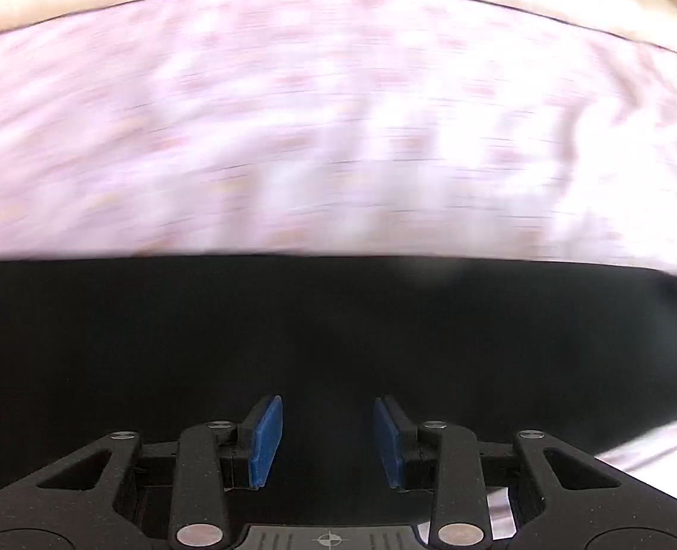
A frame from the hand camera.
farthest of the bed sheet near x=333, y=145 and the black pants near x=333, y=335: The bed sheet
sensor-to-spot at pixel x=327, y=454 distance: 0.216 meters
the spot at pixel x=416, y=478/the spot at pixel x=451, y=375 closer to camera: The spot at pixel x=416, y=478
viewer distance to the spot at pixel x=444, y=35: 0.441 meters
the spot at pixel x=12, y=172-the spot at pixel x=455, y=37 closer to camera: The spot at pixel x=12, y=172
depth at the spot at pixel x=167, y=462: 0.088 meters
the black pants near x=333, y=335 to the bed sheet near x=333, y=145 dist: 0.154 meters
